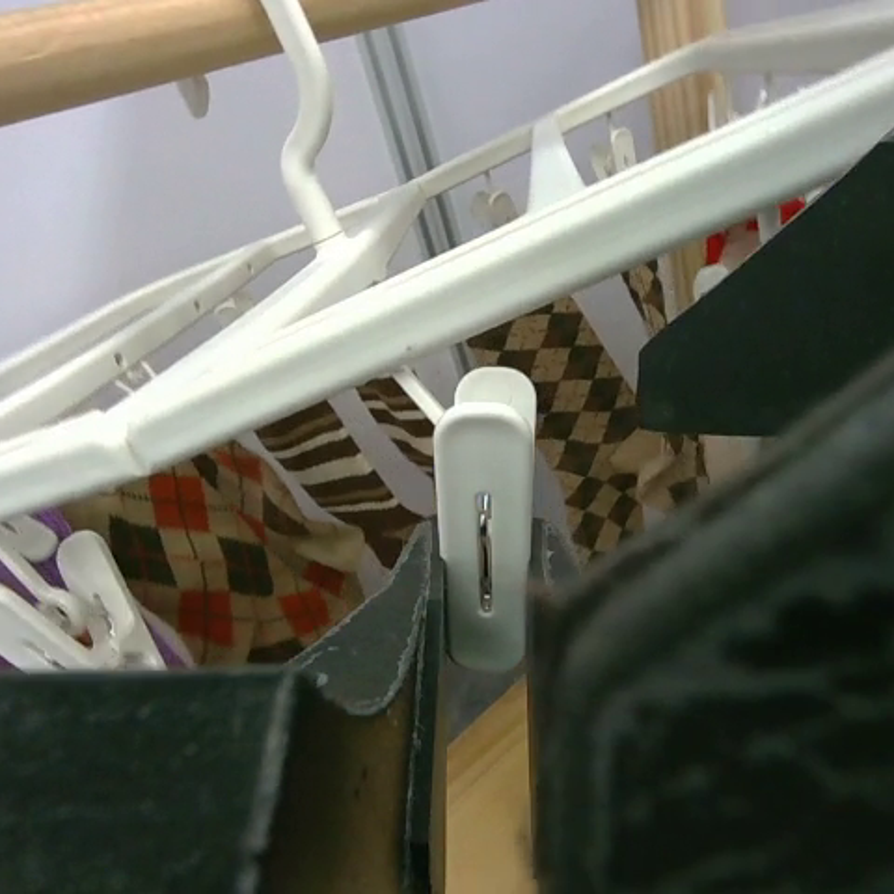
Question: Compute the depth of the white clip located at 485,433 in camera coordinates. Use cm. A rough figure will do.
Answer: 11

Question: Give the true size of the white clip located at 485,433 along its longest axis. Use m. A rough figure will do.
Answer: 0.05

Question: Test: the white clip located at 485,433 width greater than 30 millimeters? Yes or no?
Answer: No.

